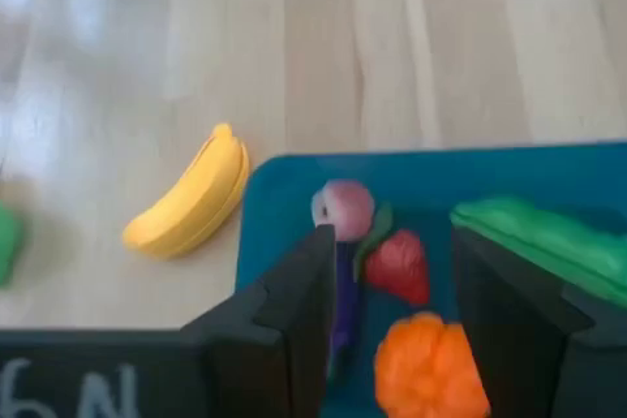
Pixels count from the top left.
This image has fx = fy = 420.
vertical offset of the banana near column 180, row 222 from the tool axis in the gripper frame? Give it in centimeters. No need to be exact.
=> Move 5 centimeters down.
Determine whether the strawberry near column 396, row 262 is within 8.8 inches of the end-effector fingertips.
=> Yes.
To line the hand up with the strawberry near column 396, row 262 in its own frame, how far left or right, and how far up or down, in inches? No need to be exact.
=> Right 1 inch, down 2 inches.
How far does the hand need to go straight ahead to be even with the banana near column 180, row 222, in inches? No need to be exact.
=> Around 5 inches.
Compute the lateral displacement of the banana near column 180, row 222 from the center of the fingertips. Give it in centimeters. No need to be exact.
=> Left 11 centimeters.
